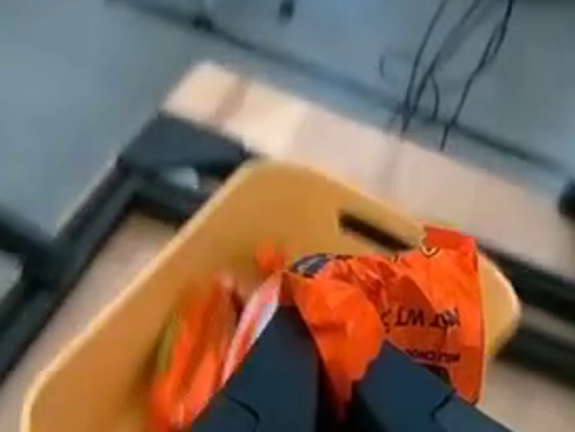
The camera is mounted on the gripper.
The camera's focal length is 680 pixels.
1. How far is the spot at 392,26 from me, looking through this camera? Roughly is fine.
~2.6 m
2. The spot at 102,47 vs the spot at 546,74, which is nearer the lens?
the spot at 102,47
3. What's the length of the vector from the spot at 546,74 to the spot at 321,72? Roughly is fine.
~0.9 m
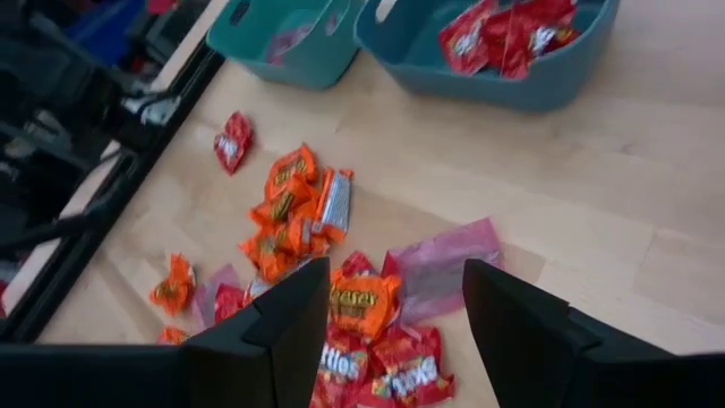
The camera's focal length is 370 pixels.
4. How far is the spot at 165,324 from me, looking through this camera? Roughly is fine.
~0.4 m
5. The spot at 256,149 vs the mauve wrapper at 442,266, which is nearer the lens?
the mauve wrapper at 442,266
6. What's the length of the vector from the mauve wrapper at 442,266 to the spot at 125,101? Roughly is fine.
~0.5 m
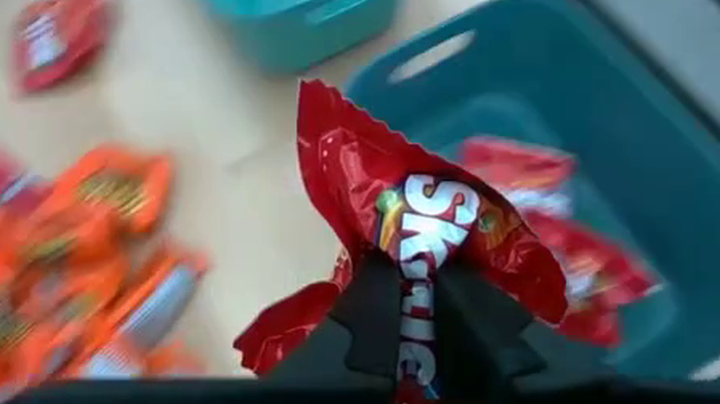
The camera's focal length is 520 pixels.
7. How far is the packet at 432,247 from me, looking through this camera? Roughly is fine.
~0.1 m
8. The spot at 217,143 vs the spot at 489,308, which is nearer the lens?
the spot at 489,308
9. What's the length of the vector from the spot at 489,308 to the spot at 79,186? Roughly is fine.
~0.3 m
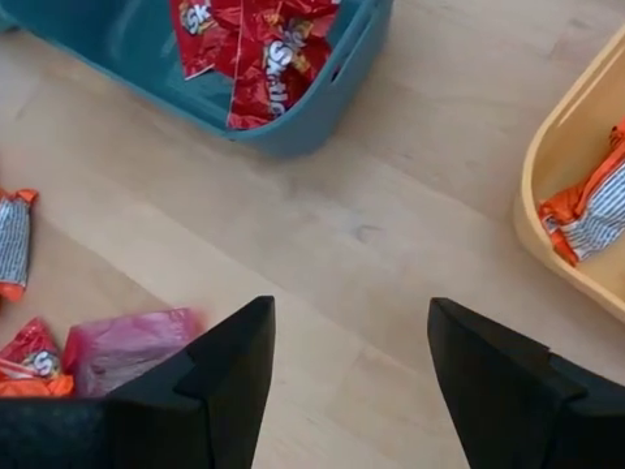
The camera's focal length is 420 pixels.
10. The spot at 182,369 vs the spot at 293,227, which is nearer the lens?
the spot at 182,369
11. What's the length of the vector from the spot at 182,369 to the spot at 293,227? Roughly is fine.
~0.2 m
